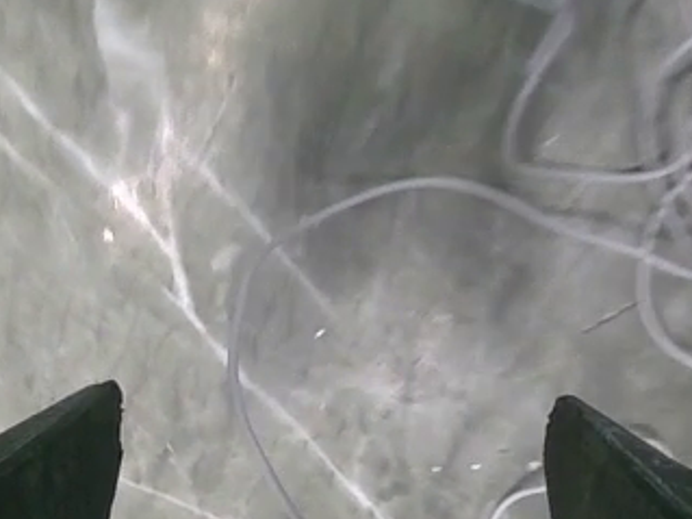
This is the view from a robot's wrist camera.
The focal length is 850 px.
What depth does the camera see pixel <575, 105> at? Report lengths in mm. 194
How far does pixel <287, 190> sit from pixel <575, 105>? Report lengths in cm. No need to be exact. 7
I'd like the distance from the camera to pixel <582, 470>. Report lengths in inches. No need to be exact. 5
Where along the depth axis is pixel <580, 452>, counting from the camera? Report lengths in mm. 120
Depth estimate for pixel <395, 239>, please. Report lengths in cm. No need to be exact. 21
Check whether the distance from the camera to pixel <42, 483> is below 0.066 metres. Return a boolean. False
